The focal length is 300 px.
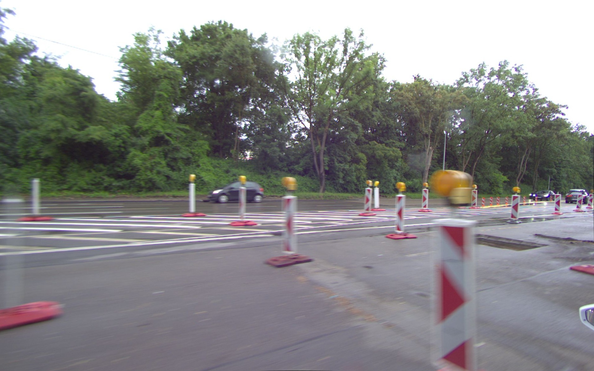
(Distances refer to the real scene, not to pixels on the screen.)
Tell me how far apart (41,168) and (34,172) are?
621 millimetres

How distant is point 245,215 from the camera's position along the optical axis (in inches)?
487

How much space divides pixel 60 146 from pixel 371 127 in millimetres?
33367

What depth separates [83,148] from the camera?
841 inches

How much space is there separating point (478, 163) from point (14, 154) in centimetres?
5066

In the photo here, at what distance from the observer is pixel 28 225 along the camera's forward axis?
27.7ft

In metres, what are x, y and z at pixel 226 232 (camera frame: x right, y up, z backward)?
(-2.07, -1.23, -8.67)

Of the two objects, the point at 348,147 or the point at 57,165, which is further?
the point at 348,147

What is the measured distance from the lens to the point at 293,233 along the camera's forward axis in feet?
19.5

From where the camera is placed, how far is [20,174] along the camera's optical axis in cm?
1839

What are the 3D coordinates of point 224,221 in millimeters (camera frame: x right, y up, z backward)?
(-2552, -1117, -10369)

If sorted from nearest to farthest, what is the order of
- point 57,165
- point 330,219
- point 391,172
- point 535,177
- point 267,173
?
1. point 330,219
2. point 57,165
3. point 267,173
4. point 391,172
5. point 535,177

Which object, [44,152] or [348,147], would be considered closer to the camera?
[44,152]

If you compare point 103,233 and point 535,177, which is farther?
point 535,177

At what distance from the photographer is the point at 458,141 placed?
46.9 m

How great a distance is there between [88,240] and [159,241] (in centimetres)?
161

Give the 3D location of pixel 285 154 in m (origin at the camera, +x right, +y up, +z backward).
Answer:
(-1.40, 3.17, -30.42)

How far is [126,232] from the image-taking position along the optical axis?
803cm

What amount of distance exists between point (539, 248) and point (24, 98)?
31.4 metres

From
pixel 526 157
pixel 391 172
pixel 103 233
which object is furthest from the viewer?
pixel 526 157

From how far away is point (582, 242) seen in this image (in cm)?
860

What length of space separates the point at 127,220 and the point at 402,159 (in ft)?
114

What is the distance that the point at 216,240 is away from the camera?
7.60 metres
